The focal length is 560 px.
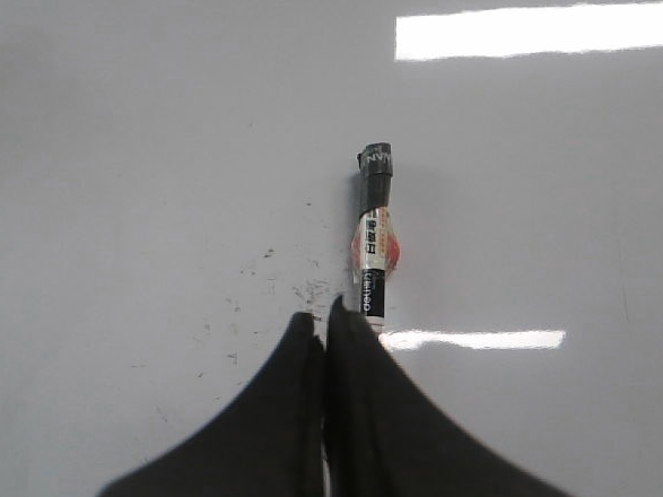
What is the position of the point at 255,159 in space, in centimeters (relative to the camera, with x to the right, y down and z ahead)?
(-5.1, -5.9, 37.0)

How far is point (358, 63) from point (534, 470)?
0.277 metres

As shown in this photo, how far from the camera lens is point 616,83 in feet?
1.220

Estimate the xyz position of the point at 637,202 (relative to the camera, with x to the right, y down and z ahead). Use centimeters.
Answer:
(19.4, -2.9, 35.5)

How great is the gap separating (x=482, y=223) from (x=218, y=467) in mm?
318

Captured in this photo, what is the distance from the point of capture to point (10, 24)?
0.404 m

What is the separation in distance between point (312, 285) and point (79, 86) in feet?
0.708

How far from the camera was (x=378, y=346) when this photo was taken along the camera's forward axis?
0.313 ft

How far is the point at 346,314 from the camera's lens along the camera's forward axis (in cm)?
11.1

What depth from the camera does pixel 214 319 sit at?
1.142 ft

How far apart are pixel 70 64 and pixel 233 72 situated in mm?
116

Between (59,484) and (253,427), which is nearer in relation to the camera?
(253,427)

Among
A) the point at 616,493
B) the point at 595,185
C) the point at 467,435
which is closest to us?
the point at 467,435

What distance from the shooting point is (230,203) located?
0.364 metres

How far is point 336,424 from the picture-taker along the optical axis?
0.101 metres

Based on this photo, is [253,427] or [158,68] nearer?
[253,427]

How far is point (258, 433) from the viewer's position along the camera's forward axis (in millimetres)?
69

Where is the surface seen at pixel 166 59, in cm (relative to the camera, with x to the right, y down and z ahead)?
(-11.6, -13.3, 39.0)

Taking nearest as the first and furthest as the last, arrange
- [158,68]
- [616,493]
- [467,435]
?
[467,435] < [616,493] < [158,68]

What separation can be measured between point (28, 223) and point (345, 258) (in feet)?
0.681

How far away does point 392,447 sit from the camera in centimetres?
6.6

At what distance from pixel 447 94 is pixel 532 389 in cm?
19.6

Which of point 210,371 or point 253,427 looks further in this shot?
point 210,371
